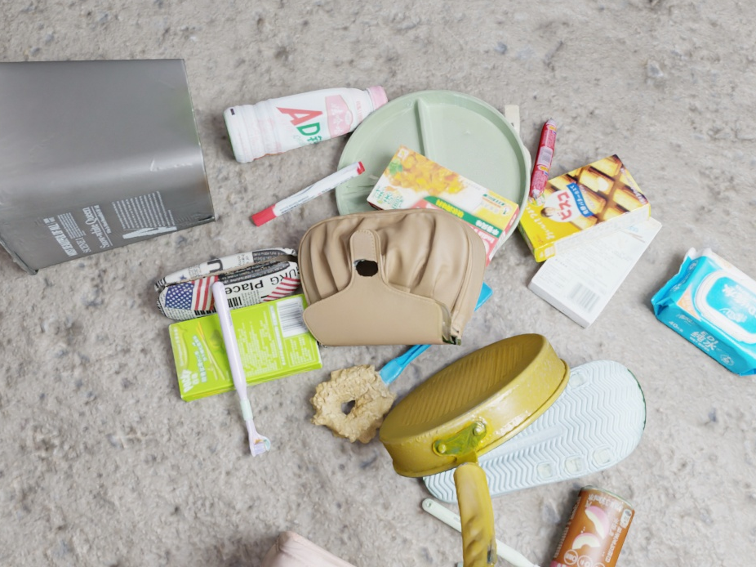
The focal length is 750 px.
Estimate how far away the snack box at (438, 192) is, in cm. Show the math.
Edge pixels: (382, 173), (505, 235)
Actual size ≈ 15.6 cm
Size in pixels = √((505 − 382)² + (235 − 173)²) = 138 px
Distance from the camera = focal length × actual size ÷ size in pixels = 750 × 15.6 ÷ 138 = 84.8 cm
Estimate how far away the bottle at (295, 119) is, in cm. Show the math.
Edge pixels: (228, 137), (386, 97)
Actual size ≈ 19.8 cm
Size in pixels = √((386 − 228)² + (137 − 97)²) = 163 px
Distance from the camera = focal length × actual size ÷ size in pixels = 750 × 19.8 ÷ 163 = 91.1 cm
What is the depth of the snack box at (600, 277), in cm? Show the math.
Edge pixels: (653, 218), (577, 324)
Actual size ≈ 15.3 cm
Size in pixels = √((653 − 577)² + (324 − 218)²) = 130 px
Distance from the camera = focal length × actual size ÷ size in pixels = 750 × 15.3 ÷ 130 = 88.3 cm
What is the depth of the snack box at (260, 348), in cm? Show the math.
Edge pixels: (175, 371), (313, 337)
Actual size ≈ 15.8 cm
Size in pixels = √((313 − 175)² + (371 − 337)²) = 142 px
Distance from the camera = focal length × actual size ÷ size in pixels = 750 × 15.8 ÷ 142 = 83.5 cm
